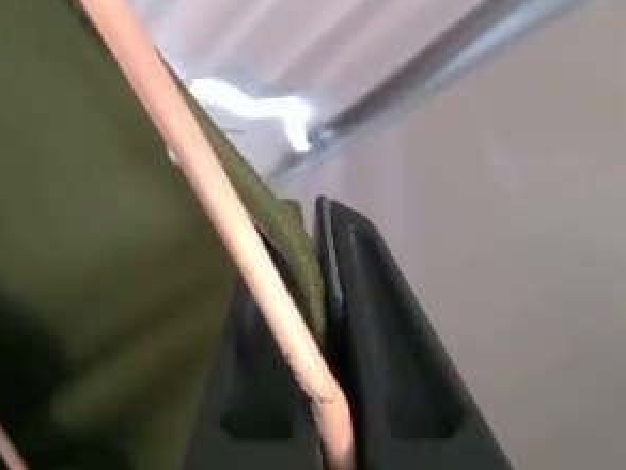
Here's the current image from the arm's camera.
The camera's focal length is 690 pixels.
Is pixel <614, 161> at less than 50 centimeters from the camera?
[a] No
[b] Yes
a

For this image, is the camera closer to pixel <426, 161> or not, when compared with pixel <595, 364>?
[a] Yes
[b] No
b

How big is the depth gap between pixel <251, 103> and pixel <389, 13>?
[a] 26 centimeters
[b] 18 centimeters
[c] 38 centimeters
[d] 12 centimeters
a

